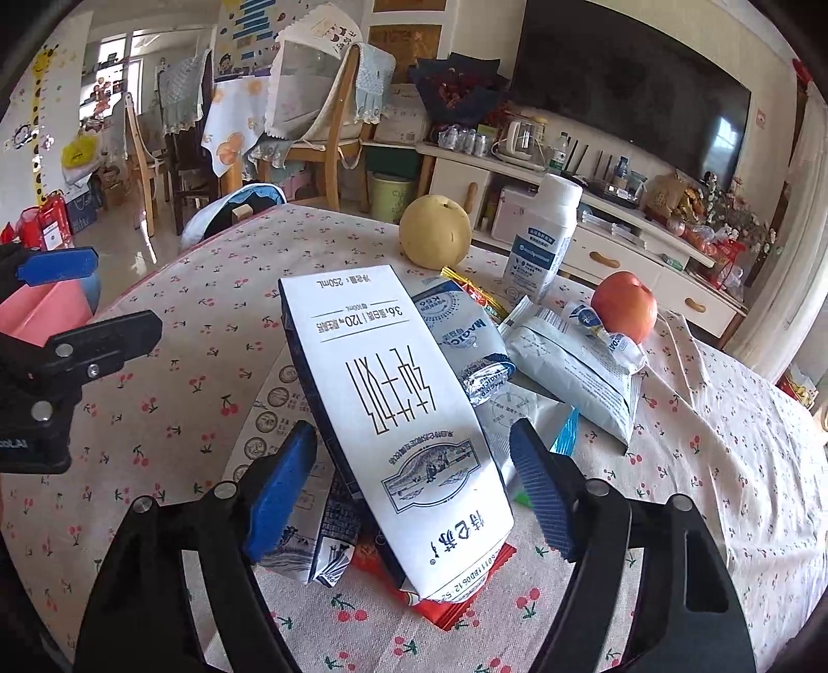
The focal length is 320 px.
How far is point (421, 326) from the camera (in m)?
0.133
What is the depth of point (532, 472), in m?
0.090
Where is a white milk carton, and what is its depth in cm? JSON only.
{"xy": [399, 414], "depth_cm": 11.0}
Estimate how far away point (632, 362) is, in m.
0.226
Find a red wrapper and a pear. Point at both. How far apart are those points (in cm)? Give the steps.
Red wrapper: at (447, 615), depth ≈ 10.6 cm
Pear: at (435, 233), depth ≈ 30.8 cm
Gap in the image plane ≈ 23.5 cm
Depth gap = 30.8 - 10.6 = 20.2 cm
Distance = √(gap in the image plane² + depth gap²) = √(23.5² + 20.2²) = 31.0 cm
